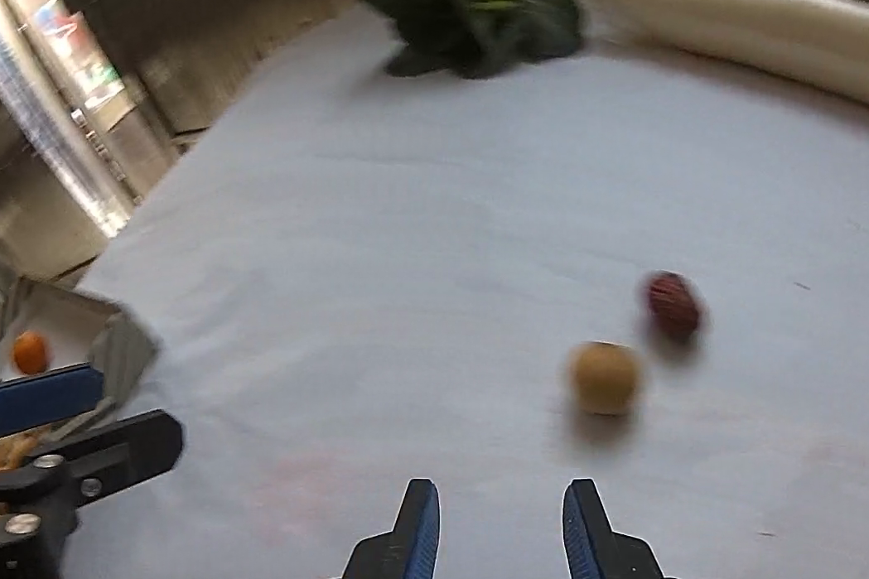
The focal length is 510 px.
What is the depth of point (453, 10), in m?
0.309
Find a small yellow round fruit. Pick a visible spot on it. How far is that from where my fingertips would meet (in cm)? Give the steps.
Where the fingertips would meet: pixel (497, 506), depth ≈ 12.9 cm
Small yellow round fruit: pixel (605, 371), depth ≈ 15.9 cm
Ahead = object depth − fingertip depth = 15.9 − 12.9 = 3.0 cm
Right of the fingertips ≈ 3.4 cm
Down from the fingertips ≈ -3.5 cm
Total distance = √(ahead² + right² + down²) = √(3.0² + 3.4² + (-3.5)²) = 5.7 cm
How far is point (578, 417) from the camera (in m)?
0.174
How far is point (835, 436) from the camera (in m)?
0.148
